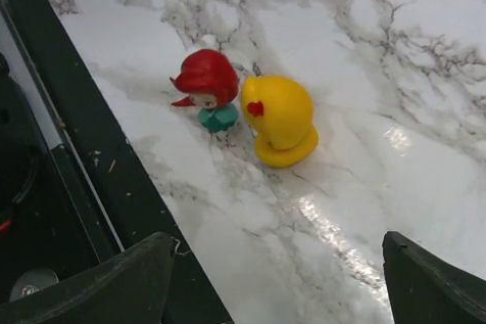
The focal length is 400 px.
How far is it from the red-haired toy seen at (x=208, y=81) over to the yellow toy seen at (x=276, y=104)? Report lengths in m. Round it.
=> 0.05 metres
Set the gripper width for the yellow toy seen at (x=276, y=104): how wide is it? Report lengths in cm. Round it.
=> 3 centimetres
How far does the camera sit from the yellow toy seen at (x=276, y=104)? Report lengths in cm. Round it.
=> 20 centimetres
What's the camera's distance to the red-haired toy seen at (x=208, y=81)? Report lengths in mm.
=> 224 millimetres
